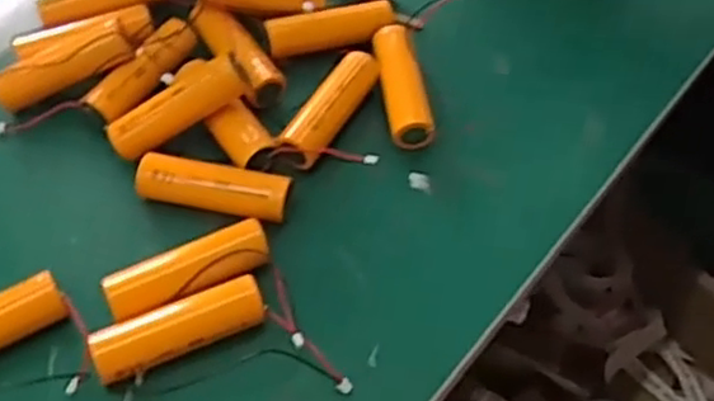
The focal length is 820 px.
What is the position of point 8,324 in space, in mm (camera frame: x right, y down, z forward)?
(-145, 51, 344)

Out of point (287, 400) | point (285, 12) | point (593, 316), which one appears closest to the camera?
point (287, 400)

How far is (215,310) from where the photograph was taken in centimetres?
35.2

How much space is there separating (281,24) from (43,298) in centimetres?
18.8

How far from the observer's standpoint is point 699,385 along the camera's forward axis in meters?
0.868

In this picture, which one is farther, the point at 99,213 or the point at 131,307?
the point at 99,213

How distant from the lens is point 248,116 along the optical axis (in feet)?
1.363

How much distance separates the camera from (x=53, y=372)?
0.350m

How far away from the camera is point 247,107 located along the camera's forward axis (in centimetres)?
41.8

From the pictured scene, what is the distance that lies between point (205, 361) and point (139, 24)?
0.616 ft

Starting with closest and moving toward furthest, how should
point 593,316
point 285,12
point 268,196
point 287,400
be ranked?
point 287,400
point 268,196
point 285,12
point 593,316

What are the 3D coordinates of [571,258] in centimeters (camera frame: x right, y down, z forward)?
(23.7, 6.4, 91.6)

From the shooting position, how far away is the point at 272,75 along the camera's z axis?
0.429 meters

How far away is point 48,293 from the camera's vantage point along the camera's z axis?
35.1 cm

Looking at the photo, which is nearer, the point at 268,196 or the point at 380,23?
the point at 268,196

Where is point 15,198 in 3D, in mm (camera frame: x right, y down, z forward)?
(-167, -1, 404)

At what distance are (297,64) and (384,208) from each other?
0.324 ft

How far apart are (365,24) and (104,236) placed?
0.583ft

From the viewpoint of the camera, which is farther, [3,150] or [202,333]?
[3,150]

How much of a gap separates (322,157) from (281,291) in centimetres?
7.9

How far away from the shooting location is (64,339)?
1.169 feet

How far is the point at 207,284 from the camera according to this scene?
359mm

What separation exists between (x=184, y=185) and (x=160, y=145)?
4.0cm
